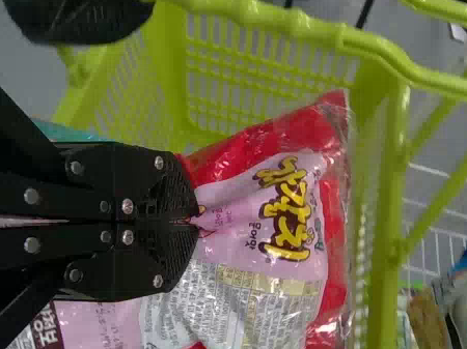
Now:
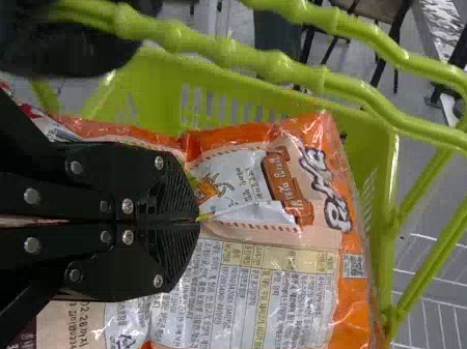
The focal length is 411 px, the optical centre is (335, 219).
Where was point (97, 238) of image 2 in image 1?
on the gripper
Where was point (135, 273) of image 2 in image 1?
on the gripper
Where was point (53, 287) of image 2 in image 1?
on the gripper
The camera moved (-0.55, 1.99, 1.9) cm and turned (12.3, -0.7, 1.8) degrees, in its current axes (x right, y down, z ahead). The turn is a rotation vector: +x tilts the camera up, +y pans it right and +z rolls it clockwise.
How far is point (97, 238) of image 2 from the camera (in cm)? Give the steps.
Match in image 1: it moves with the camera, so can't triangulate
Depth by eye ≈ 11.6 cm
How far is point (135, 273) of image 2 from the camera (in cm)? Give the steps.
Match in image 1: it moves with the camera, so can't triangulate
Depth by eye ≈ 13.3 cm
